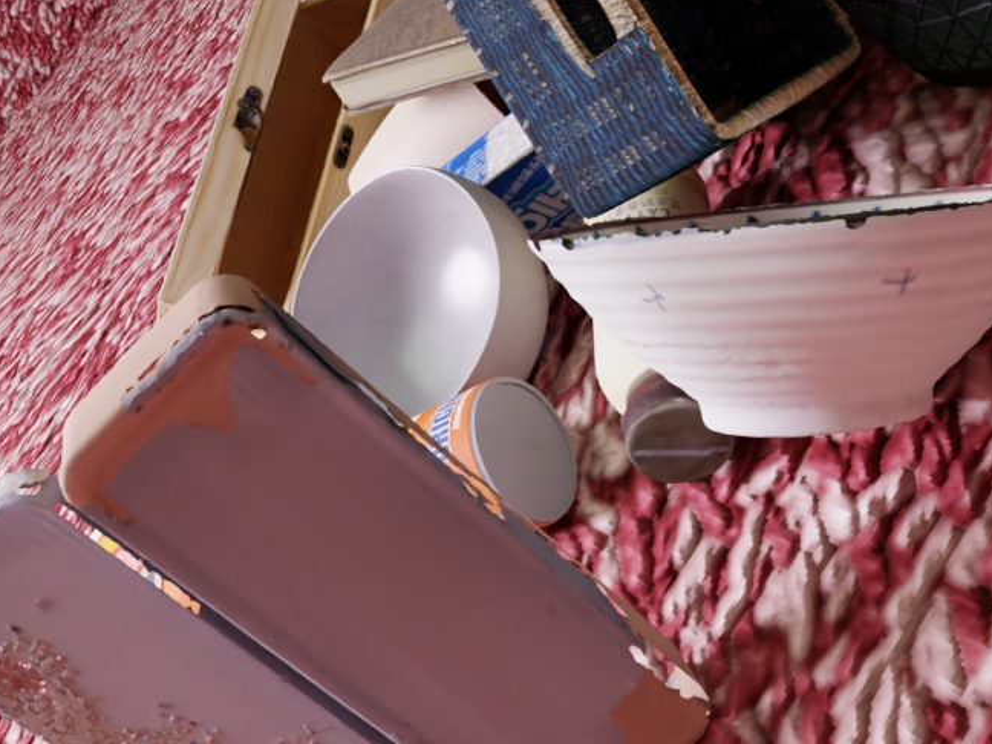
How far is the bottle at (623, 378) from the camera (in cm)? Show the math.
Endpoints: (643, 192), (671, 483)
Actual size ≈ 11.8 cm
Size in the image = √((671 - 643)² + (483 - 192)²) = 292 px
Focal length ≈ 1400 px
Distance from the camera = focal length × actual size / size in the image = 1400 × 11.8 / 292 = 56.6 cm
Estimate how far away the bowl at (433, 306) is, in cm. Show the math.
Endpoints: (336, 208), (529, 374)
Actual size ≈ 12.2 cm
Size in the image = √((529 - 336)² + (374 - 208)²) = 255 px
Distance from the camera = focal length × actual size / size in the image = 1400 × 12.2 / 255 = 67.0 cm
